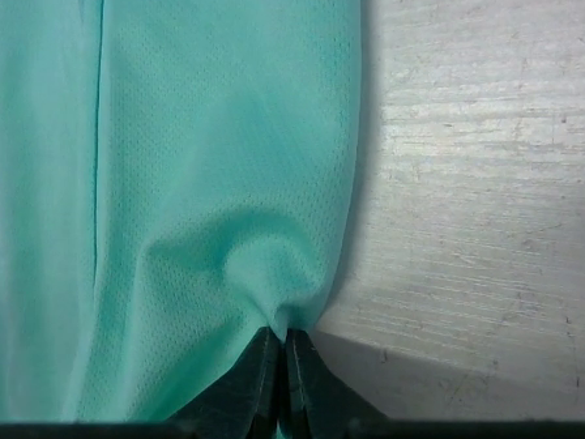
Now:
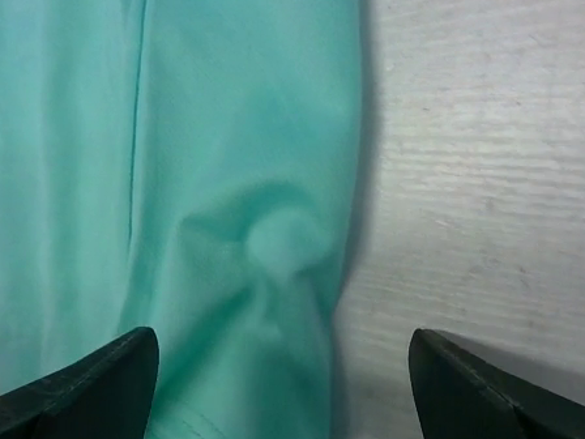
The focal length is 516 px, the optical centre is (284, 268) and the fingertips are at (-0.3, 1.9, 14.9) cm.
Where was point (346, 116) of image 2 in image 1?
[341, 133]
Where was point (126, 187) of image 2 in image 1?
[89, 206]
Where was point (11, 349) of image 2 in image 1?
out of view
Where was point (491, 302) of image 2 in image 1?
[530, 356]
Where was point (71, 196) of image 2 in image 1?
[29, 209]
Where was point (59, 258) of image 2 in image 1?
[19, 277]
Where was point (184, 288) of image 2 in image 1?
[157, 321]
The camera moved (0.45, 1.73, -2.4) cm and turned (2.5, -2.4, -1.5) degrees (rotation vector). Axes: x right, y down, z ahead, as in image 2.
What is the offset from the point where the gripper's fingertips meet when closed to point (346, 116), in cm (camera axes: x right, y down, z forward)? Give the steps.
In image 1: (341, 133)
Lens distortion: small
Without the rotation = (341, 133) rotated by (-2.5, 2.4, 1.5) degrees = (366, 158)
Disparity in y = 158 − 116 = 42 px
Pixels from centre = 158 − 268 = -110 px
Depth = (focal length × move down − pixels from centre × move ahead) ÷ disparity = (516 × 1.73 − (-110) × (-2.4)) ÷ 42 = (892.68 − 264) ÷ 42 = 628.68 ÷ 42 = 15.0 cm
Right of the camera = (x − centre x) × depth ÷ focal length = (346 − 284) × 15.0 ÷ 516 = 1.8 cm
Down from the camera = (y − centre y) × depth ÷ focal length = (116 − 268) × 15.0 ÷ 516 = -4.4 cm
Offset = (right, down, depth) − fingertips = (1.8, -4.4, 15.0) − (-0.3, 1.9, 14.9) = (2.1, -6.3, 0.1) cm
Would closing now pinch that exact spot? no
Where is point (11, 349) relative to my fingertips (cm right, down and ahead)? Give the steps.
In image 1: out of view, so can't triangulate
Depth ≈ 26.6 cm
Right of the camera ≈ -14.3 cm
Down from the camera ≈ 4.2 cm
Offset = (right, down, depth) − fingertips = (-14.3, 4.2, 26.6) − (-0.3, 1.9, 14.9) = (-14.0, 2.3, 11.7) cm
Would closing now pinch that exact spot? no
